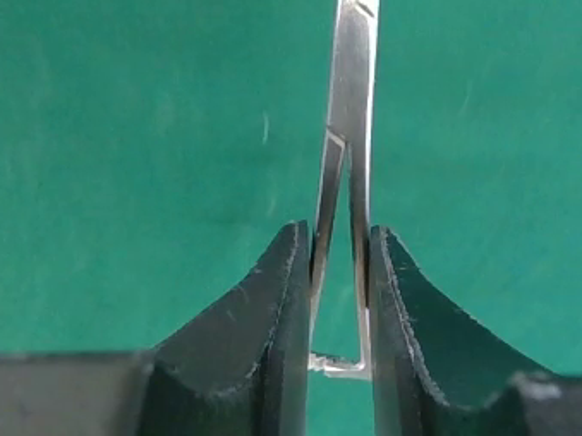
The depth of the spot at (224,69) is 19.1 cm.
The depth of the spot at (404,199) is 22.1 cm.
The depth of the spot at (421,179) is 21.7 cm.
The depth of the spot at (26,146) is 20.6 cm.
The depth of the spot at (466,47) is 19.0 cm.
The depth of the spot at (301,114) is 20.0 cm.
